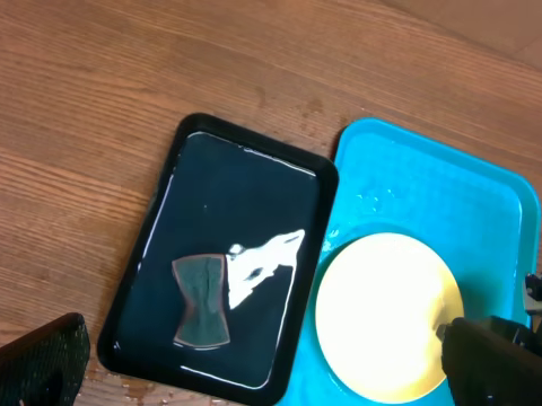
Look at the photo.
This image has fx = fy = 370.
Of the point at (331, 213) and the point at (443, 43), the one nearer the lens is the point at (331, 213).
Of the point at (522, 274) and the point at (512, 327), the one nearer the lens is the point at (512, 327).
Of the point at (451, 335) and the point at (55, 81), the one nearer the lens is the point at (451, 335).
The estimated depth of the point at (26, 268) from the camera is 36.1 centimeters.
